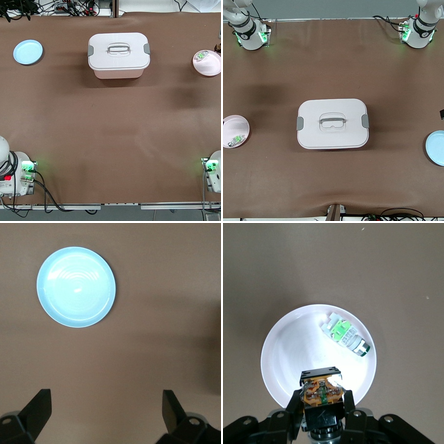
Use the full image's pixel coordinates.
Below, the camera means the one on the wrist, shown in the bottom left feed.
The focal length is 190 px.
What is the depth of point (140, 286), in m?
0.455
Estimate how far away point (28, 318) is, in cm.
47.9
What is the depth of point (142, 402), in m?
0.527
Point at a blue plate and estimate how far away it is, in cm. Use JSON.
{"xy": [76, 286], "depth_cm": 45.4}
